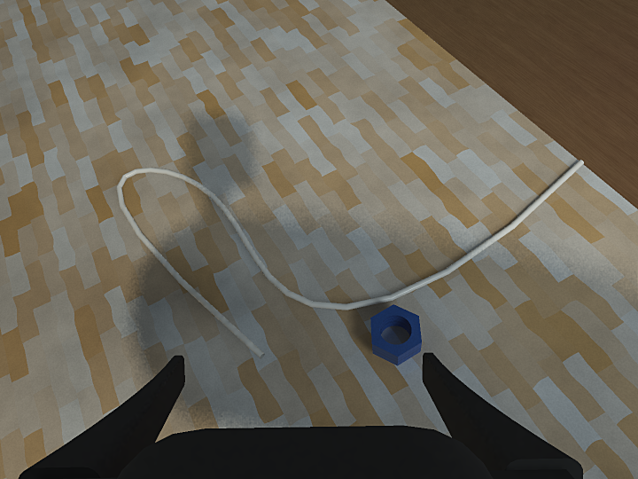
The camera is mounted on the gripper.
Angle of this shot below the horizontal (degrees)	56 deg
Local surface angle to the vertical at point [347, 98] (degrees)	90 deg
